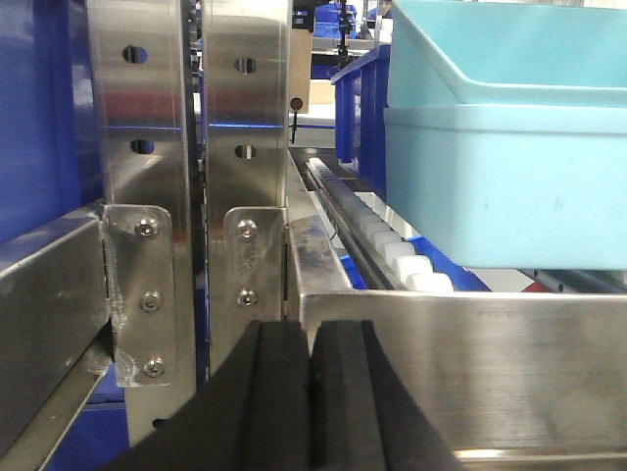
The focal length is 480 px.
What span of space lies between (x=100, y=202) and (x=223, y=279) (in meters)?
0.093

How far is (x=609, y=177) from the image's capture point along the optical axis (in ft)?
0.977

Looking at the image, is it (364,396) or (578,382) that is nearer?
(364,396)

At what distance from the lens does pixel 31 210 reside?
28.6 centimetres

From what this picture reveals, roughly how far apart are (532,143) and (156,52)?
0.223 m

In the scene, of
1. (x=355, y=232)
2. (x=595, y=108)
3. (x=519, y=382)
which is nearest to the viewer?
(x=519, y=382)

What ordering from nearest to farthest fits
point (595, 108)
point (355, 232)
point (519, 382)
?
1. point (519, 382)
2. point (595, 108)
3. point (355, 232)

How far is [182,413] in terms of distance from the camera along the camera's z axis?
0.077m

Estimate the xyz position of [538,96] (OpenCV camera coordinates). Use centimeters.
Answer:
(13.8, -6.8, 28.3)

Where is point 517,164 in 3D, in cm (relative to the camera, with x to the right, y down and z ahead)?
(13.1, -3.0, 29.4)

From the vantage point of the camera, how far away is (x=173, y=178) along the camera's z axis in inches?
11.26

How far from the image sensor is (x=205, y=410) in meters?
0.078

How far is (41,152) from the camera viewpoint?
0.291 meters

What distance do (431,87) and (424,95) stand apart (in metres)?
0.020

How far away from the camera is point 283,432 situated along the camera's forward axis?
0.076 m

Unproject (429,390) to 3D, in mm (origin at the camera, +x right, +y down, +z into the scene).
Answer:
(55, 75, 207)

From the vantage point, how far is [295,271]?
22.6 centimetres

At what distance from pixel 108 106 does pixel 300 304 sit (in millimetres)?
161

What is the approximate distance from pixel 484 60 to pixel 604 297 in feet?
1.198

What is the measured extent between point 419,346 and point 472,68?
1.280ft

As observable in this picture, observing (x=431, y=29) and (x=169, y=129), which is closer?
(x=169, y=129)

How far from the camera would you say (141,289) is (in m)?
0.309

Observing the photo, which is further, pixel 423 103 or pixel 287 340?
pixel 423 103
